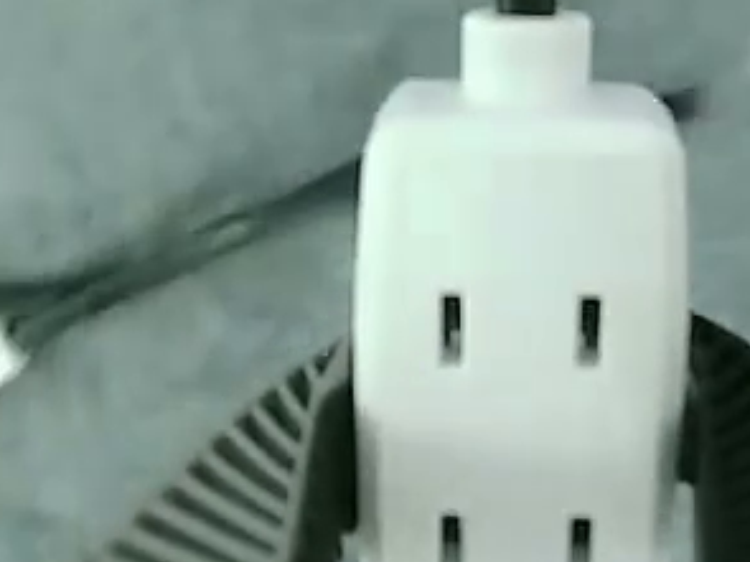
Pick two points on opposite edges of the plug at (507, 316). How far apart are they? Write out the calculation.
Physical size ≈ 3.0 cm
Opposite edges: (354, 316), (687, 316)
Size in the image = 687 - 354 = 333 px
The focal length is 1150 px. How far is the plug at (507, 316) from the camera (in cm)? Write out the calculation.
Distance from the camera = focal length * physical size / size in the image = 1150 * 3.0 / 333 = 10.4 cm
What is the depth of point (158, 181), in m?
0.18
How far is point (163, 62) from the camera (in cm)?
17.5
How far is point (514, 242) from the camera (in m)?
0.10
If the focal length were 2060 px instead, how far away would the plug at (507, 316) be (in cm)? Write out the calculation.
Distance from the camera = focal length * physical size / size in the image = 2060 * 3.0 / 333 = 18.6 cm
